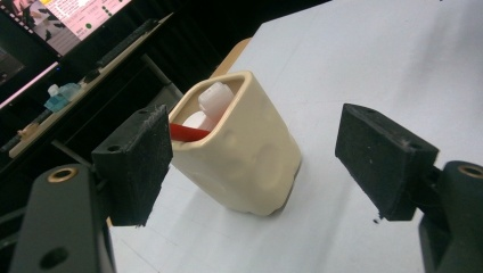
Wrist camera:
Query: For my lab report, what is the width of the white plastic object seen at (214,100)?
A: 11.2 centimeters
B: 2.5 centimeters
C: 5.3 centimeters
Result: B: 2.5 centimeters
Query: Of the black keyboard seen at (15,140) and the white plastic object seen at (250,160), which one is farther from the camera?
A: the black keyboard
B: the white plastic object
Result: A: the black keyboard
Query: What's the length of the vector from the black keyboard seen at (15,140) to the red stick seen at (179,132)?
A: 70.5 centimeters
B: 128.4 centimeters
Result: B: 128.4 centimeters
